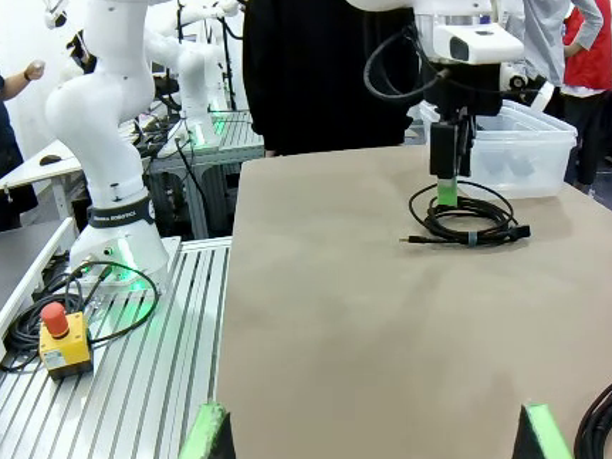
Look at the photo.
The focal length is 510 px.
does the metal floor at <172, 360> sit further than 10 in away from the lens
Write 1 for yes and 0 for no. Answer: 1
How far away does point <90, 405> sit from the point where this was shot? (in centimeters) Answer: About 63.4 cm
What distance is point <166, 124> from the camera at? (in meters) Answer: About 2.483 m
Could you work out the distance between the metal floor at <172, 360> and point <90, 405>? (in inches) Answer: About 5.6 in
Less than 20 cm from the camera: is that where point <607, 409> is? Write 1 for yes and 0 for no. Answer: 0
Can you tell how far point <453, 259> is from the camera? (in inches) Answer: About 24.1 in
